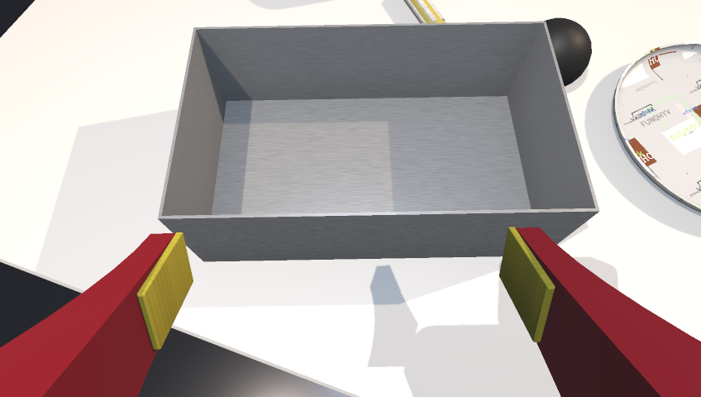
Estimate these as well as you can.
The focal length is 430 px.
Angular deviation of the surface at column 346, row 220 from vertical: 0°
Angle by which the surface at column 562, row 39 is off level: 22°
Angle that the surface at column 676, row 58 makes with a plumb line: 63°
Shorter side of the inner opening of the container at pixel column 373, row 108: 6 inches
